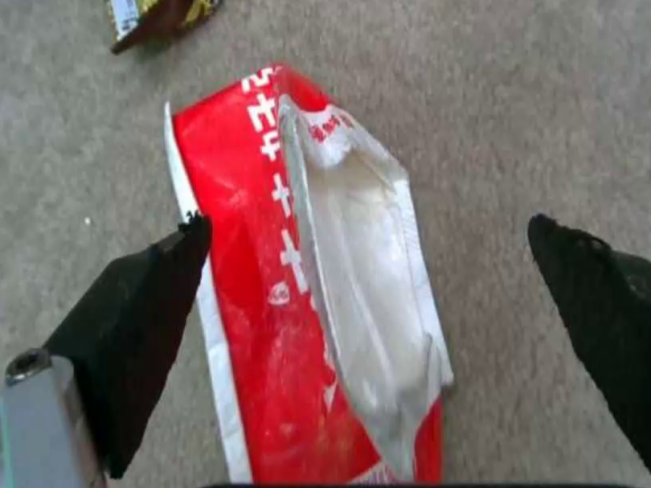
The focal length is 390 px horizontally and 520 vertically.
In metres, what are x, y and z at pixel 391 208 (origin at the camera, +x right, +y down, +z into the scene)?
(0.028, -0.011, 0.163)

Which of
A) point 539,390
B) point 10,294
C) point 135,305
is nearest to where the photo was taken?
point 135,305

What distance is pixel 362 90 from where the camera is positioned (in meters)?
0.180

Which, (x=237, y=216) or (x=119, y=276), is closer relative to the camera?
(x=119, y=276)

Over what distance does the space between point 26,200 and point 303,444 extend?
0.158 metres

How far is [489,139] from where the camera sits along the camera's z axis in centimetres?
17.0

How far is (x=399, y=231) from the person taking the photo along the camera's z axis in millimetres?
162

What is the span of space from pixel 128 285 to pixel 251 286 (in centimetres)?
7.5

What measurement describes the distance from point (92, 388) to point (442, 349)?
124 millimetres

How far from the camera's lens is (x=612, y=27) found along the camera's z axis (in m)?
0.172

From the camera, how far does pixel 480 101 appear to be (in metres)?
0.173

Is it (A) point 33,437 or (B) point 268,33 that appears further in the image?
(B) point 268,33

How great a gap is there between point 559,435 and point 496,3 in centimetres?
14.6

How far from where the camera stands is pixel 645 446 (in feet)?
0.259

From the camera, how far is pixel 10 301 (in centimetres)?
18.2

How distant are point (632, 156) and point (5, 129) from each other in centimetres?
29.4

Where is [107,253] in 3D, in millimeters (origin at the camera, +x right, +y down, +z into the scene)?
(-99, 3, 181)

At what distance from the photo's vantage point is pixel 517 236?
162 mm

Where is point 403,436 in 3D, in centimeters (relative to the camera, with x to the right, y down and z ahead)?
(2.8, 5.1, 13.8)

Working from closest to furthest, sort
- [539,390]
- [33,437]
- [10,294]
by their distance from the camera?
[33,437] → [539,390] → [10,294]

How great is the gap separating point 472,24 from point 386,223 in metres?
0.086

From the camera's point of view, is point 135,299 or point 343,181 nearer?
point 135,299

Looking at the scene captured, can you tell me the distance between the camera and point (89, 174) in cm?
18.8
